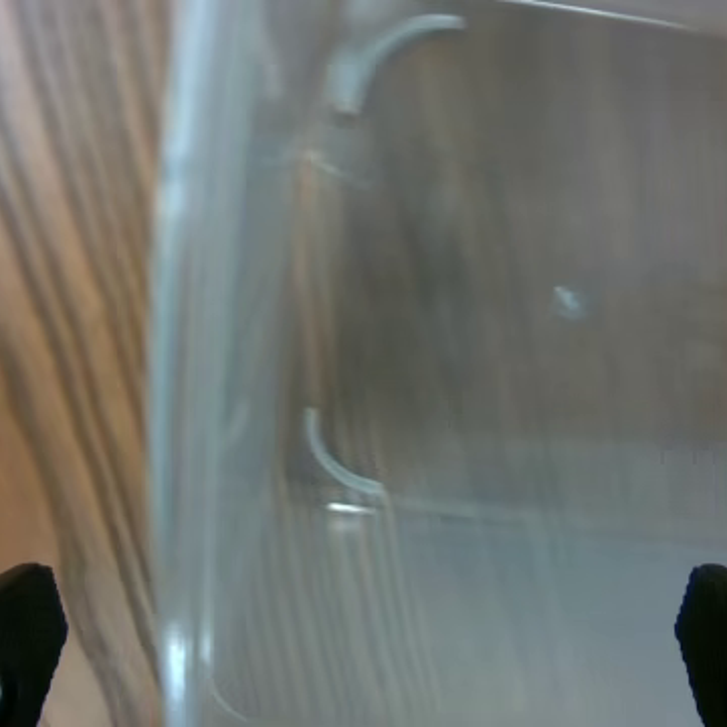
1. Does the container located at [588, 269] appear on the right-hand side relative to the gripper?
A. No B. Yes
B
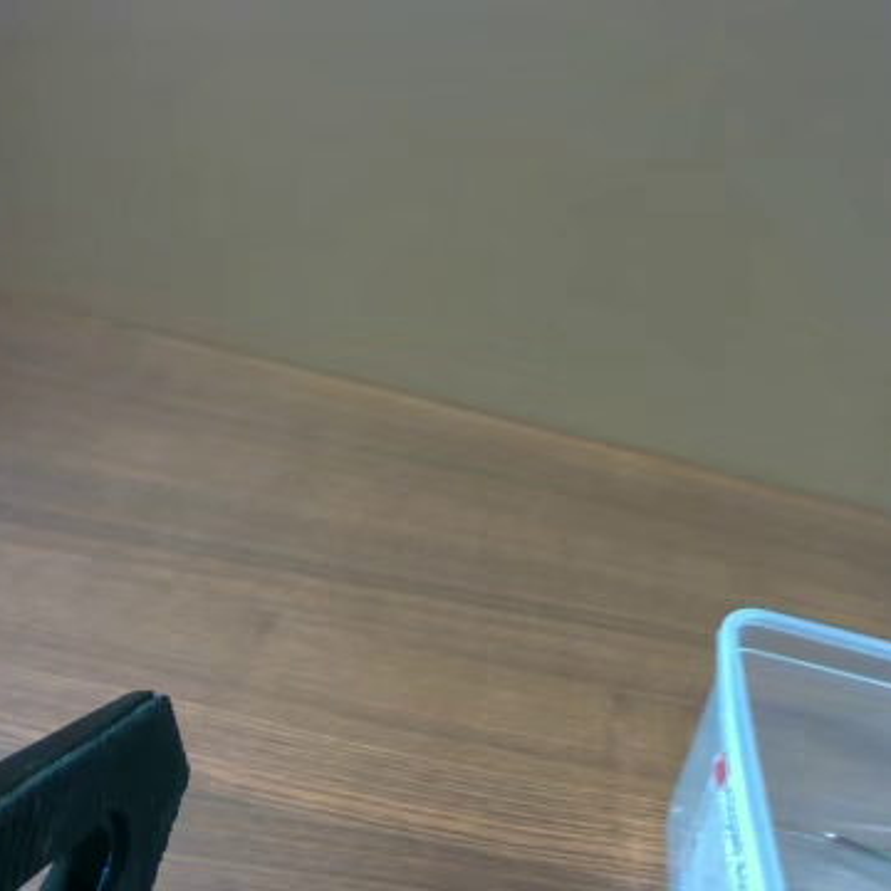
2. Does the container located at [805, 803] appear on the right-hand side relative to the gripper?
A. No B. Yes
B
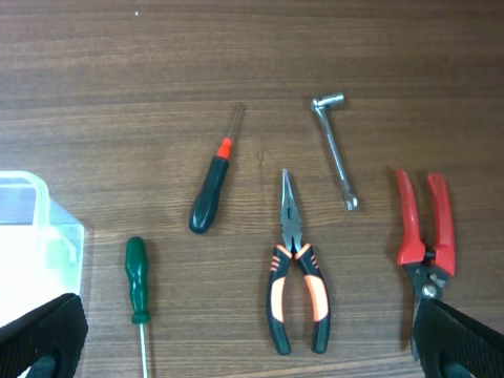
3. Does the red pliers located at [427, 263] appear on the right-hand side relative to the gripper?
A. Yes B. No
A
